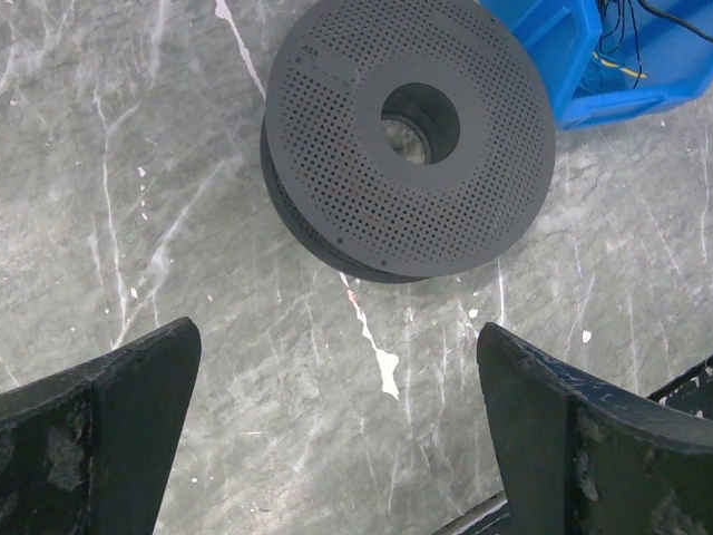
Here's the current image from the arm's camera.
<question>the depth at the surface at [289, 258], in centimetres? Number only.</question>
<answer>34.8</answer>
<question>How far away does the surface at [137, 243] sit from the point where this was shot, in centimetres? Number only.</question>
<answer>32.3</answer>
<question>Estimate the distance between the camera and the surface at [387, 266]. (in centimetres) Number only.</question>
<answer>29.5</answer>
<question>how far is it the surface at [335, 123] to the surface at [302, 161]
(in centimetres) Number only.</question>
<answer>3.3</answer>
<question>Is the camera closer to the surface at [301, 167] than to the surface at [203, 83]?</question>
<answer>Yes.</answer>
